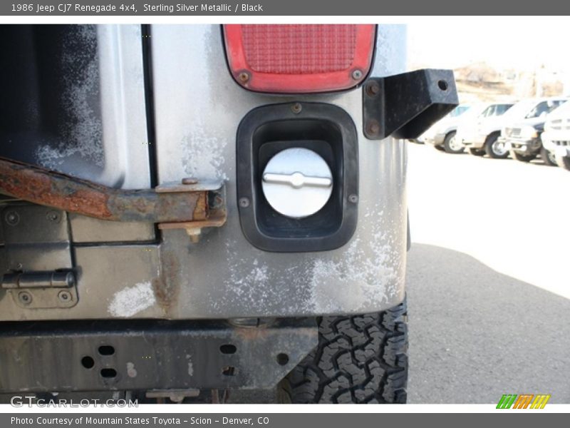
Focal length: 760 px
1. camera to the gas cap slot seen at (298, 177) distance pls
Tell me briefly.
The gas cap slot seen at (298, 177) sits 0.789 m from the camera.
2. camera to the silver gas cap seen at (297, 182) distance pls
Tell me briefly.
The silver gas cap seen at (297, 182) sits 0.789 m from the camera.
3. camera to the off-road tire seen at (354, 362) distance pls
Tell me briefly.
The off-road tire seen at (354, 362) sits 0.962 m from the camera.
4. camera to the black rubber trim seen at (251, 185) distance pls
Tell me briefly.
The black rubber trim seen at (251, 185) sits 0.796 m from the camera.
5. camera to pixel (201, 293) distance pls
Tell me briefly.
Pixel (201, 293) sits 0.820 m from the camera.
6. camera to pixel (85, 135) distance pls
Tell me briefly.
Pixel (85, 135) sits 0.806 m from the camera.
